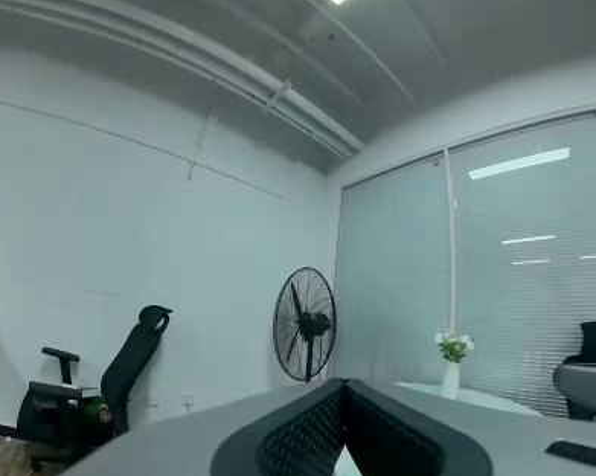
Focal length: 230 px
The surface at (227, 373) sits 167.8 centimetres from the camera.
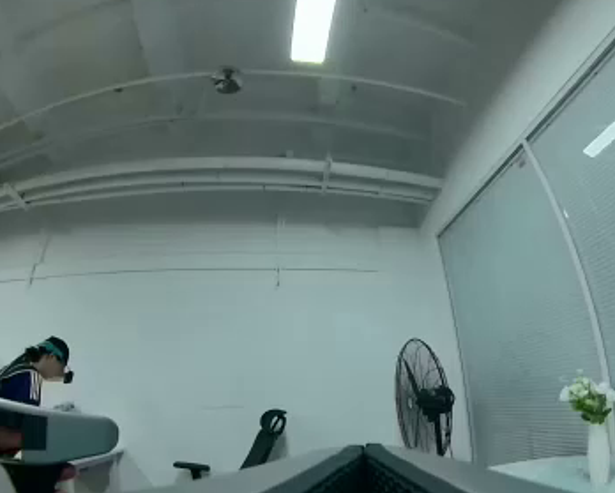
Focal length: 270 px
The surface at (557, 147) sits 103.0 centimetres from the camera.
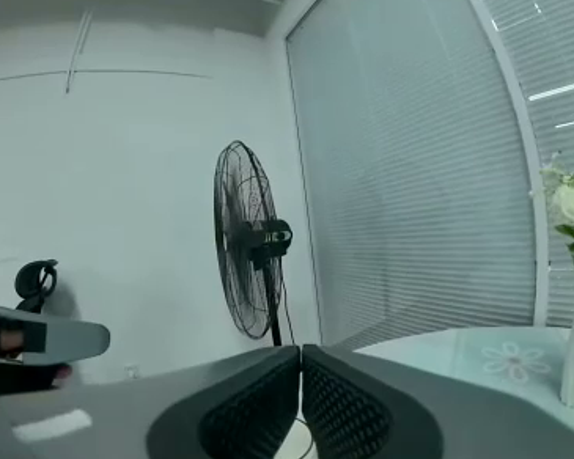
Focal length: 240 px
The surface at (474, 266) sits 63.4 centimetres from the camera.
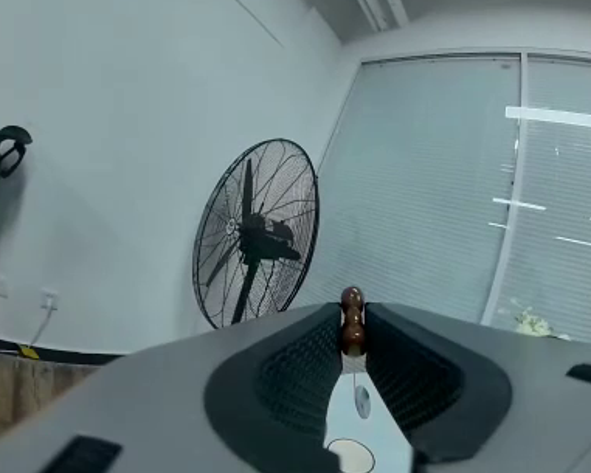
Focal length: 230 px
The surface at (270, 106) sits 135.4 centimetres from the camera.
